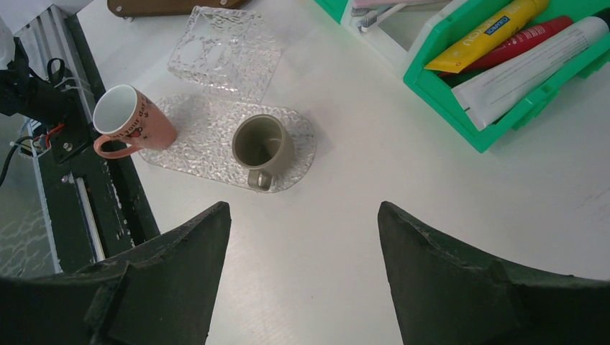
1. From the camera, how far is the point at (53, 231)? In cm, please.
about 46.5 centimeters
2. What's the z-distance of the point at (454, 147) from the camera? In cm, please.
about 34.6 centimeters
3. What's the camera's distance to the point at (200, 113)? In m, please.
about 0.461 meters
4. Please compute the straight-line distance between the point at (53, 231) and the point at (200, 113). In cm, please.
about 28.7 centimeters
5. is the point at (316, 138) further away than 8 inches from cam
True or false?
true
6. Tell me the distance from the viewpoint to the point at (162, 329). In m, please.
about 0.078 meters
